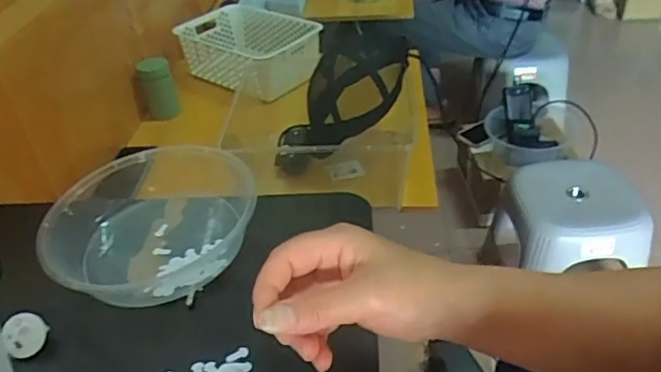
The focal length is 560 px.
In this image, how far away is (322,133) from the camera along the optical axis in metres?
0.912

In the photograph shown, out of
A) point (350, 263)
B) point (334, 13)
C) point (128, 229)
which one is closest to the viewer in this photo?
point (350, 263)

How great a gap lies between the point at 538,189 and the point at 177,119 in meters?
0.803

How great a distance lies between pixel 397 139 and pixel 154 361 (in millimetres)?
782

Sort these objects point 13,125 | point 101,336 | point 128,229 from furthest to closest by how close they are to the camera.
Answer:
1. point 13,125
2. point 128,229
3. point 101,336

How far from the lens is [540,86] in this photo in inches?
68.33

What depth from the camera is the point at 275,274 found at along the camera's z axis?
1.082ft

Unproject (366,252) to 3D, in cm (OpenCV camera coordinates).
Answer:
(2.2, 4.0, 33.4)

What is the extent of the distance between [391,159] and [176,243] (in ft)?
1.670

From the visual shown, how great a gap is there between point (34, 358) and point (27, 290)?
66 mm

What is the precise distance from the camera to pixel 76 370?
426mm

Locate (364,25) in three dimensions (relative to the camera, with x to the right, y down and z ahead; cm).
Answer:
(9.9, -46.1, 161.8)

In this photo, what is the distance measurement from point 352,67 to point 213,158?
0.465 m

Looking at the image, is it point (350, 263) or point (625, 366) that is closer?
point (350, 263)

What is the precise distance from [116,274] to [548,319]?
0.359 metres

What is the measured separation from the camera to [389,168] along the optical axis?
96.7 centimetres

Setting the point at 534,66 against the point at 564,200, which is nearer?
the point at 564,200

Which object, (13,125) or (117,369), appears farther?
(13,125)

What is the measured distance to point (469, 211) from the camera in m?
1.551

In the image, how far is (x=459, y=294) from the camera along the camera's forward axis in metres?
0.335

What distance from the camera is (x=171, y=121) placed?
49.11 inches

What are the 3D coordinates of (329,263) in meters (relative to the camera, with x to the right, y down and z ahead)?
(-0.001, 0.047, 0.340)

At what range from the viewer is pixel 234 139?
1.204 metres
